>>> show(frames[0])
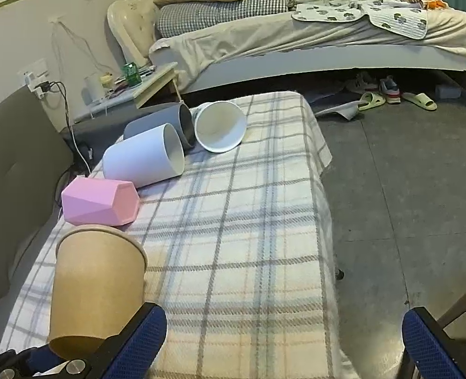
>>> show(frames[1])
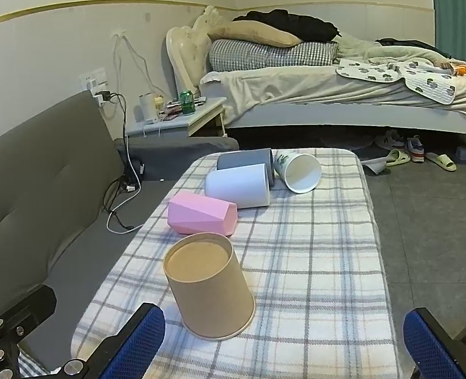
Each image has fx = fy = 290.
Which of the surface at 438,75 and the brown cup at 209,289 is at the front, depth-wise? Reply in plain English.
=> Between the surface at 438,75 and the brown cup at 209,289, the lens is nearest to the brown cup at 209,289.
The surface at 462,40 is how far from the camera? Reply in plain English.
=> In camera coordinates, the surface at 462,40 has a depth of 2097 mm.
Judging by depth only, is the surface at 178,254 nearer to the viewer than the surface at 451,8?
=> Yes.
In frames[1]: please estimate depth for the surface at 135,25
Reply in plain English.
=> The distance between the lens and the surface at 135,25 is 1394 mm.
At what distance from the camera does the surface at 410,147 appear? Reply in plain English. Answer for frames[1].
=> The distance from the camera to the surface at 410,147 is 1591 mm.
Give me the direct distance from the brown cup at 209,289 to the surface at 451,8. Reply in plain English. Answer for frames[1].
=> The Euclidean distance from the brown cup at 209,289 to the surface at 451,8 measures 3539 mm.
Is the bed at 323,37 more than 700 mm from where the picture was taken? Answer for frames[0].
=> Yes.
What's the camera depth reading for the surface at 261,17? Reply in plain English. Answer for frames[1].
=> Measured from the camera, the surface at 261,17 is 1813 mm away.
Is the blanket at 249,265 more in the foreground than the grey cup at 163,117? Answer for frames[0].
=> Yes.
